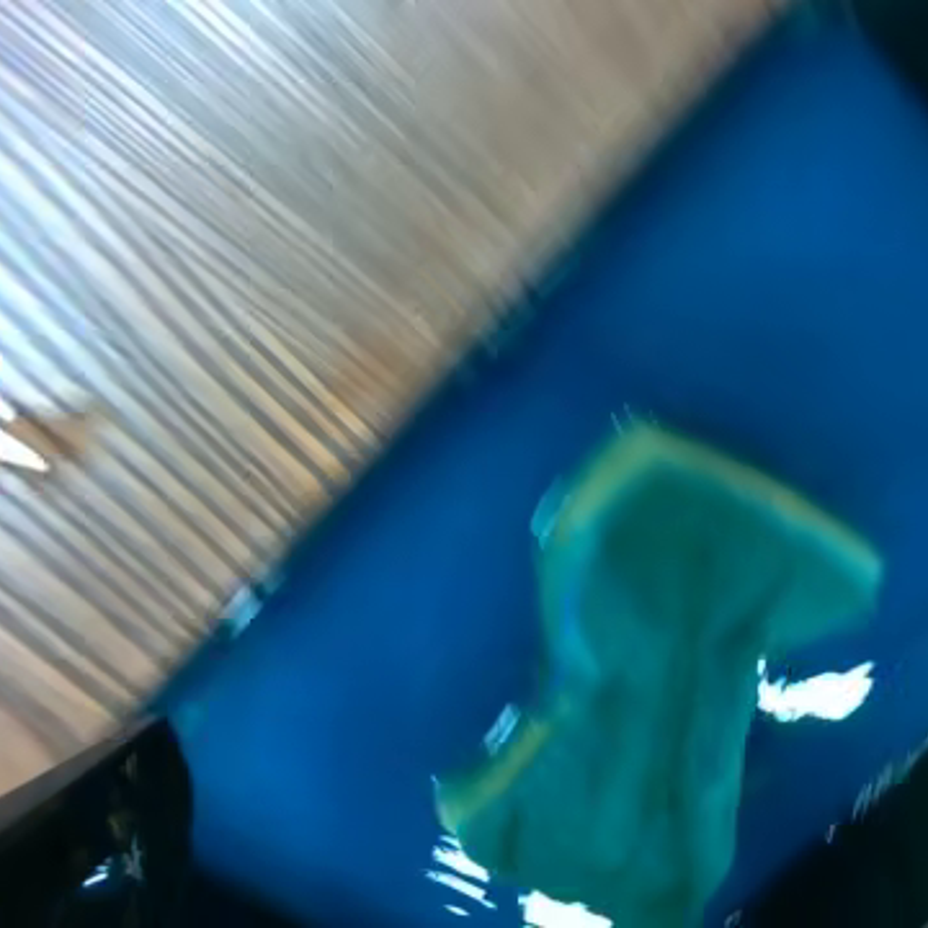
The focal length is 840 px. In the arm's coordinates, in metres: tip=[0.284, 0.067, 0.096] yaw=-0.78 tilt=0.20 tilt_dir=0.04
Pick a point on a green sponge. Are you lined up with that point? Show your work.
Green sponge: at (702, 570)
Going straight down, the gripper lands at: (516, 472)
Error right in the picture ≈ 0.037 m
Error up in the picture ≈ -0.014 m
Picture right, in the arm's axes = (cos(yaw), sin(yaw)) = (cos(-0.78), sin(-0.78)) = (0.711, -0.703)
Picture up, in the arm's axes = (-sin(yaw), cos(yaw)) = (0.703, 0.711)
Move = error right * picture right + error up * picture up = 0.037 * (0.711, -0.703) + (-0.014) * (0.703, 0.711) = (0.016, -0.036) m
Target = tip + move = (0.284, 0.067) + (0.016, -0.036) = (0.300, 0.031) m
Length of the move = sqrt(0.016^2 + (-0.036)^2) = 0.039 m
Lined up (within 0.02 m)? 0.039 >= 0.02, so no
